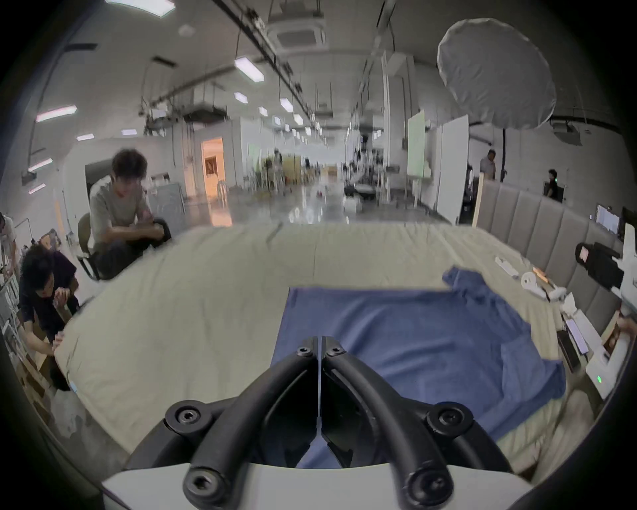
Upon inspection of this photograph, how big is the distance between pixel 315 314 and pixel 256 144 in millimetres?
7698

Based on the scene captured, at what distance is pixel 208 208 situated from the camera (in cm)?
435.4

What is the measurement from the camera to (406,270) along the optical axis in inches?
22.46

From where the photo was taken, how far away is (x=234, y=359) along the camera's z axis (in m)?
0.291

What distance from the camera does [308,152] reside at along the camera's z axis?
20.767 feet

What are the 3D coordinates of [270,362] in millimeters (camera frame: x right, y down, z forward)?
(-84, 188, 293)

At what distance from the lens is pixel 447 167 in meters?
2.478

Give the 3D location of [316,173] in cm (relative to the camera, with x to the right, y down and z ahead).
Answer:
(-10.0, -302.4, 650.3)

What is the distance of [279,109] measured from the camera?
18.687 ft

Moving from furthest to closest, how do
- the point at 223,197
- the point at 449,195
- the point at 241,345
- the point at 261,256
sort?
1. the point at 223,197
2. the point at 449,195
3. the point at 261,256
4. the point at 241,345

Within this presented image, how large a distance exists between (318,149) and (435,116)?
4430 mm

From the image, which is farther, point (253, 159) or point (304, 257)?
point (253, 159)

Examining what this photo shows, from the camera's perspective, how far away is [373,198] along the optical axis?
12.938 ft

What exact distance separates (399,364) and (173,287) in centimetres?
64.3

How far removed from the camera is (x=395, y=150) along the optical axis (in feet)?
15.552

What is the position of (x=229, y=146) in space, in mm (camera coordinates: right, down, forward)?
(-3217, -3947, 5616)

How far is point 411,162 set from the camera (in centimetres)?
361.9

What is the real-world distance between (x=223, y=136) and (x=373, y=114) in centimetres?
551.8

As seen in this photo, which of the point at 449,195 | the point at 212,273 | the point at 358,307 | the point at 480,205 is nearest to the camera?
the point at 358,307

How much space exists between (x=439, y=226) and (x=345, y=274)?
31.03 inches

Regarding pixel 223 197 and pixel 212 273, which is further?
pixel 223 197

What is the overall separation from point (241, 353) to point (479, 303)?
1.915 feet

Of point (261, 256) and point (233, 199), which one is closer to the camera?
point (261, 256)
